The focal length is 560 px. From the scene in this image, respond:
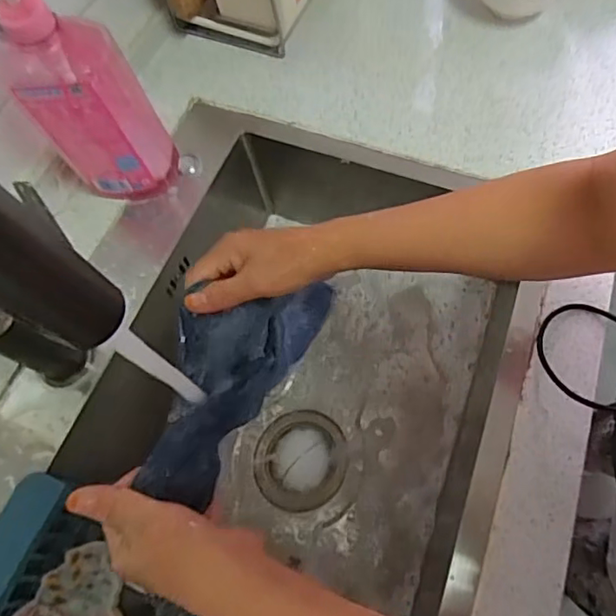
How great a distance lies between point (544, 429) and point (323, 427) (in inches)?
11.58

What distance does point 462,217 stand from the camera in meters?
0.389

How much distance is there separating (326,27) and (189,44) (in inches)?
7.06

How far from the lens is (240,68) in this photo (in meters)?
0.693

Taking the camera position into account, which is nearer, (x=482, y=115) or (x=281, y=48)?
(x=482, y=115)

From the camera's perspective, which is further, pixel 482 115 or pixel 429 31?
pixel 429 31

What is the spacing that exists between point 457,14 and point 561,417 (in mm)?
529

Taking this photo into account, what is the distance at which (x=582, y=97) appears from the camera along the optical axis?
0.612 meters

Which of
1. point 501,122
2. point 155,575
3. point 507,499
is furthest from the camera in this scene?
point 501,122

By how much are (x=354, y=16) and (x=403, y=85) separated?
0.506ft

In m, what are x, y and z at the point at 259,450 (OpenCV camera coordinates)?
(-0.050, 0.165, 0.716)

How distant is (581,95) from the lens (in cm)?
61.3

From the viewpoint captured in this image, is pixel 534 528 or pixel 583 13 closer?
pixel 534 528

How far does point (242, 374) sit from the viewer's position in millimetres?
472

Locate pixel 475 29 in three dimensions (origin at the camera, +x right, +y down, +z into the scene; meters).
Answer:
(0.219, -0.364, 0.671)

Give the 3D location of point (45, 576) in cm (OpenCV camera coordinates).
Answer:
(-21.9, 22.5, 55.8)

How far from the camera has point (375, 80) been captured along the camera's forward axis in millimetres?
680

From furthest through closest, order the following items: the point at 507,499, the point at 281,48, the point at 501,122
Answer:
the point at 281,48
the point at 501,122
the point at 507,499

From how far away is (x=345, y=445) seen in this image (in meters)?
0.707

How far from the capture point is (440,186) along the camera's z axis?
604mm

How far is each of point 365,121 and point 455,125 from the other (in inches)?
4.15

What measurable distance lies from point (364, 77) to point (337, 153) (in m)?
0.137

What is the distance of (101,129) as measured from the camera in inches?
20.65
